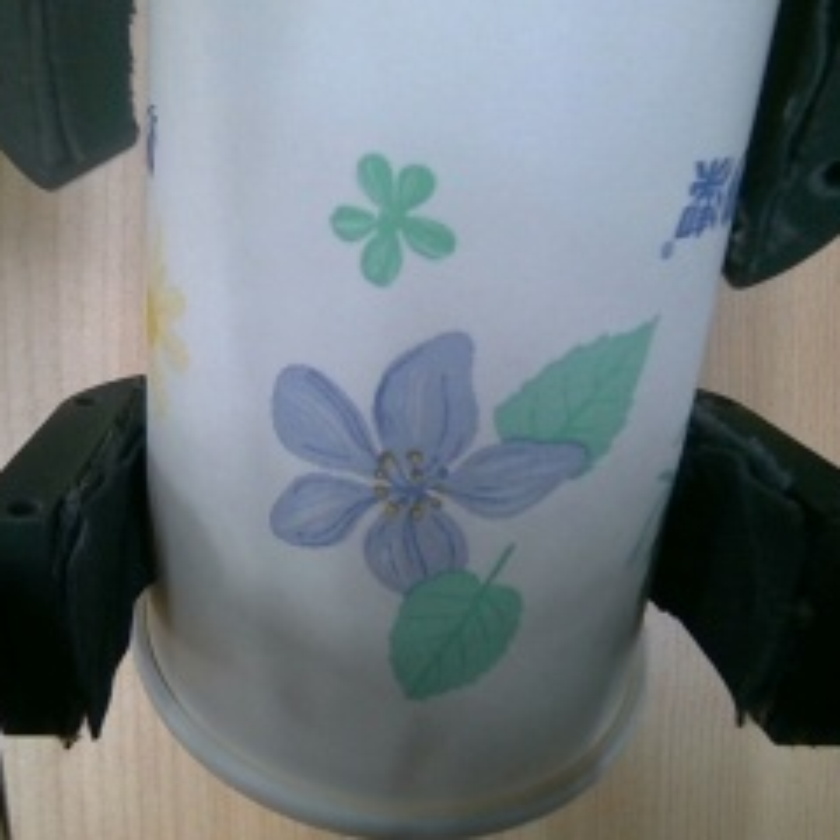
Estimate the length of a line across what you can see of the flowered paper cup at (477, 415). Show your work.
Actual size ≈ 5.3 cm
Endpoints: (153, 408), (685, 420)
Size in pixels = √((685 - 153)² + (420 - 408)²) = 532 px
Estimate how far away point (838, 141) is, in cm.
6.9
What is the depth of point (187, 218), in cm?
6.7
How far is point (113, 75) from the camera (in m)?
0.089
